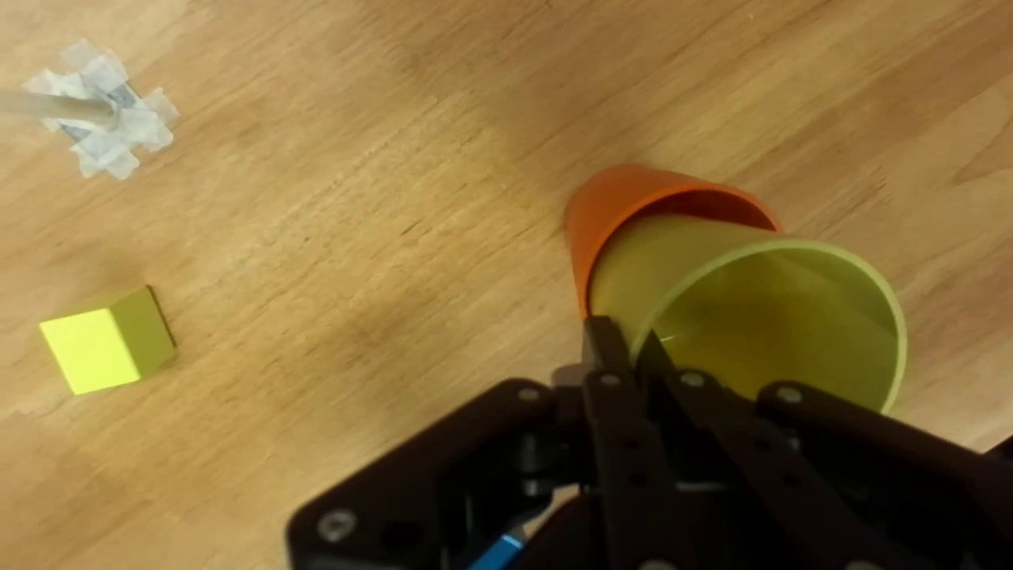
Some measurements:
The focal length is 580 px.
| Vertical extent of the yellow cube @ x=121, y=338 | 2.9 cm |
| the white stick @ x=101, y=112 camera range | 23.1 cm |
